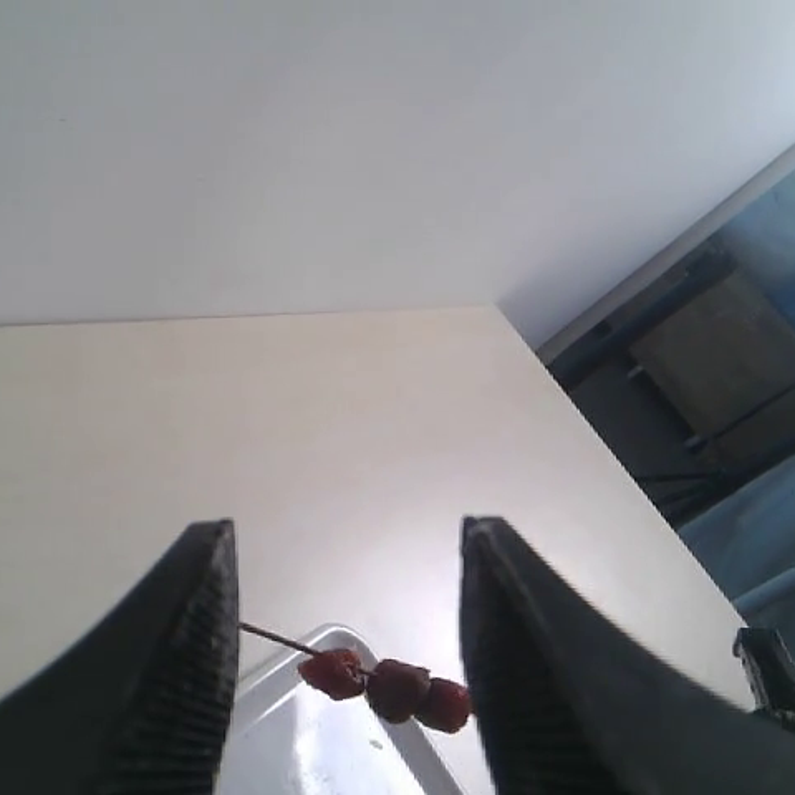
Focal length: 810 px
To get the tool pointing straight at the tray at (297,741), which way do I go and by how much?
A: left by 2.3 cm, down by 25.1 cm
B: left by 2.3 cm, up by 25.1 cm
C: right by 2.3 cm, up by 25.1 cm
D: right by 2.3 cm, down by 25.1 cm

A

If I'm looking through this camera, how far away is the tray at (297,741)?
A: 41.1 cm
B: 77.3 cm

A

